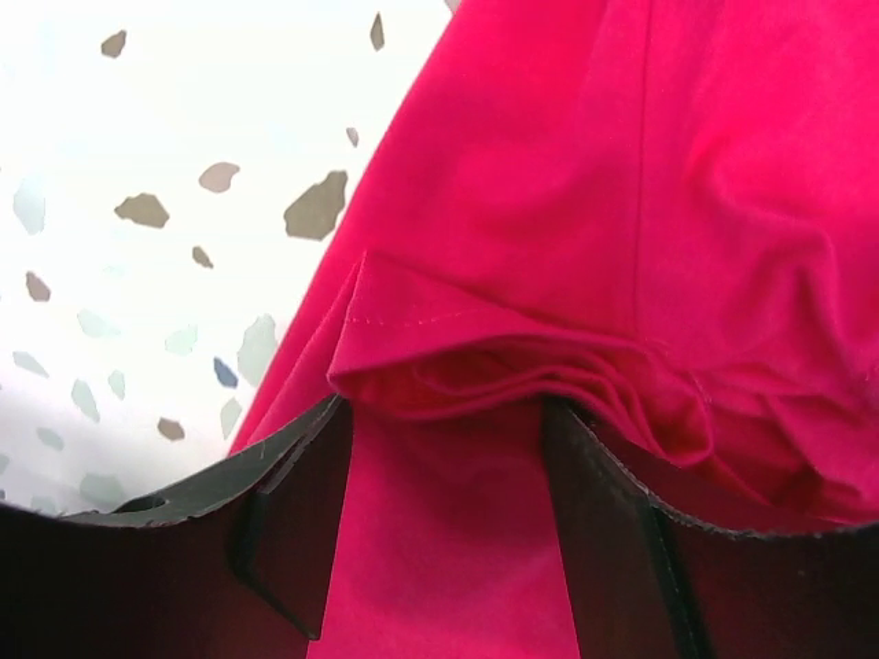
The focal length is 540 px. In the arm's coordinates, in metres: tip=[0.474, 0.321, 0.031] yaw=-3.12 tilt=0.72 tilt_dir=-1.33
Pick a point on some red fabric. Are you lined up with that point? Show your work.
Red fabric: at (614, 209)
Spot straight below the gripper: (445, 402)
Offset right in the picture ~ 0.042 m
Offset up in the picture ~ 0.051 m
Picture right, in the arm's axes = (cos(yaw), sin(yaw)) = (cos(-3.12), sin(-3.12)) = (-1.000, -0.022)
Picture up, in the arm's axes = (-sin(yaw), cos(yaw)) = (0.022, -1.000)
Move = offset right * picture right + offset up * picture up = 0.042 * (-1.000, -0.022) + 0.051 * (0.022, -1.000) = (-0.041, -0.052) m
New position = tip + move = (0.474, 0.321) + (-0.041, -0.052) = (0.433, 0.269) m
Distance to move = sqrt((-0.041)**2 + (-0.052)**2) = 0.066 m
Lined up (within 0.02 m)? 0.066 >= 0.02, so no
